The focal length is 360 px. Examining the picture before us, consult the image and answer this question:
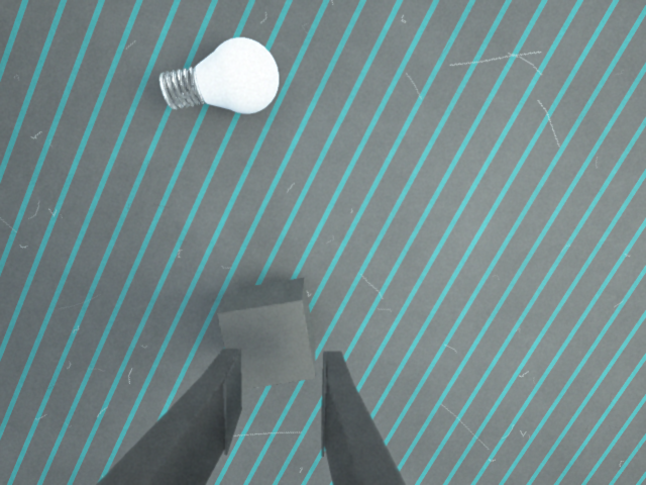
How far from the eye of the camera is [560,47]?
0.154 m

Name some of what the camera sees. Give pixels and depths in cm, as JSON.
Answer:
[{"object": "bulb", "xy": [225, 79], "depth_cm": 12.9}]

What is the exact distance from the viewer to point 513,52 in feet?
0.506

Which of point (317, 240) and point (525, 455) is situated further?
point (525, 455)

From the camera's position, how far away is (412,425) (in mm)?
184

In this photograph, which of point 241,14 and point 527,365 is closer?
point 241,14

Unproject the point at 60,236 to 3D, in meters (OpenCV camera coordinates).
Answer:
(-0.118, -0.002, 0.163)

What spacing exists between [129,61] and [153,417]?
16.5 cm

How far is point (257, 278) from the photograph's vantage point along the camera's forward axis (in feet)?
0.552

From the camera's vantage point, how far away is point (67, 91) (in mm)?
152

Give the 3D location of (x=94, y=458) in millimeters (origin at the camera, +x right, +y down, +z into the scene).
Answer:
(-115, 109, 182)

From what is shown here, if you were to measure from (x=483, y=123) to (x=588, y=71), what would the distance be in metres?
0.049

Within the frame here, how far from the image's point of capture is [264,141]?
158 mm

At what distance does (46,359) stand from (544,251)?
0.241 metres

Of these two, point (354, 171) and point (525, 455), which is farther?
point (525, 455)

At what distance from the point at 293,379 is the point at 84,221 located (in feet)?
0.380

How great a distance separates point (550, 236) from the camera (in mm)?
169

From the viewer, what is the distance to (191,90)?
136 millimetres
